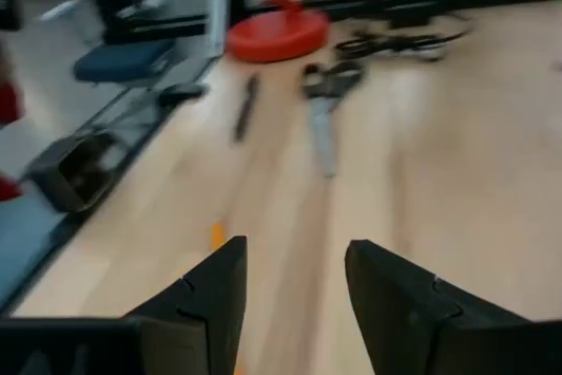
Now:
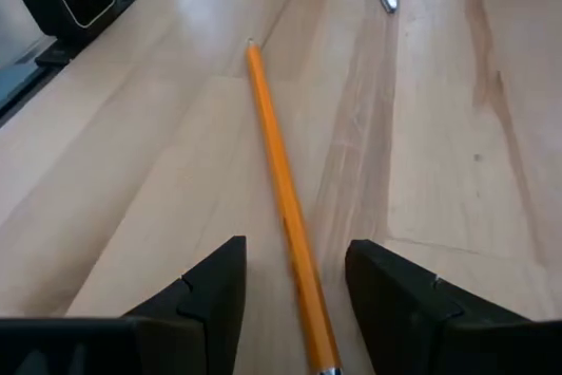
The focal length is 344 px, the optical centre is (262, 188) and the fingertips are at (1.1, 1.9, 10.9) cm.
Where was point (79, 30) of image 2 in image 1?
[81, 211]
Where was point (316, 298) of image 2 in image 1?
out of view
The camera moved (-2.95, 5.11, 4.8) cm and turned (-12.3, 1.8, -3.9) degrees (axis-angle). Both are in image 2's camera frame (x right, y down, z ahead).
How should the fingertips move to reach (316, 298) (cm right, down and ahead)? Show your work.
Match in image 1: out of view, so can't triangulate
Depth ~ 10.1 cm
Right of the camera = (x - centre x) * depth / focal length = (316 - 262) * 10.1 / 344 = 1.6 cm
Down from the camera = (y - centre y) * depth / focal length = (298 - 188) * 10.1 / 344 = 3.2 cm
Offset = (right, down, depth) - fingertips = (1.6, 3.2, 10.1) - (1.1, 1.9, 10.9) = (0.5, 1.3, -0.8) cm
Would the fingertips close on that exact spot? yes
